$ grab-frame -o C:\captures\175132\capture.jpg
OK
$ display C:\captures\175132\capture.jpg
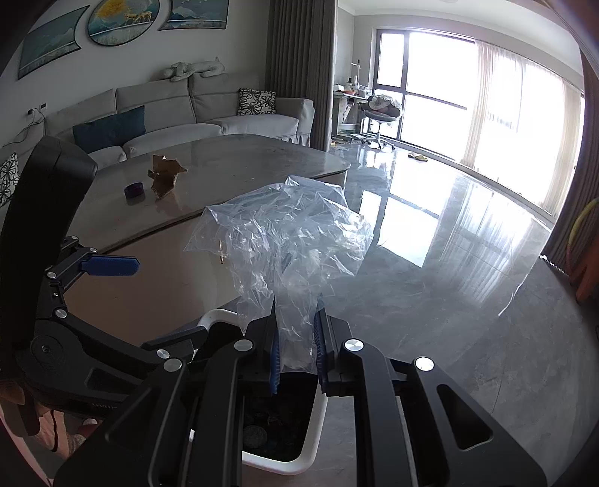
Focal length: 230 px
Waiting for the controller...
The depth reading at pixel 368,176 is 1.84 meters.
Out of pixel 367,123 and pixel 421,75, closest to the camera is pixel 421,75.
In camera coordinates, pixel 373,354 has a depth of 0.07 meters.
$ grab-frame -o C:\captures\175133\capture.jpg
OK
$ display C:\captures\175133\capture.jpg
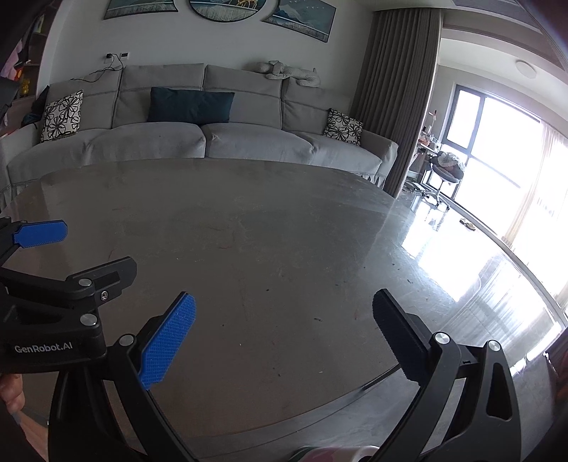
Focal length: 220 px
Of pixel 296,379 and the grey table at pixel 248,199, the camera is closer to pixel 296,379.
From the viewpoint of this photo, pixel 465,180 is 2.65 meters away.
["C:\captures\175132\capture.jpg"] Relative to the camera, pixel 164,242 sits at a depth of 0.30 meters.
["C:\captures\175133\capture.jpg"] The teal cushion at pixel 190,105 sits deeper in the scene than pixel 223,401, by 1.09 meters.
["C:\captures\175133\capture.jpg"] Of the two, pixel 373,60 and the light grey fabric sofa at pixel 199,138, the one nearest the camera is the light grey fabric sofa at pixel 199,138.
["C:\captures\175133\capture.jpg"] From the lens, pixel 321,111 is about 1.87 meters away.
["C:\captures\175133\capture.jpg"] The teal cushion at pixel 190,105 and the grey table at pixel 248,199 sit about 1.27 meters from each other.
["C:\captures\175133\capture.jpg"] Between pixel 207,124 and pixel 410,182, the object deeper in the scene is pixel 410,182.
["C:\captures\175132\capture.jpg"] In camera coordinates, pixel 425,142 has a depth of 3.04 meters.
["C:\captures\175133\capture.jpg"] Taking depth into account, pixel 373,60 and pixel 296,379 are 2.91 meters apart.
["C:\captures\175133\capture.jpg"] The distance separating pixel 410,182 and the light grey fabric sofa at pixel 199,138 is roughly 3.04 meters.
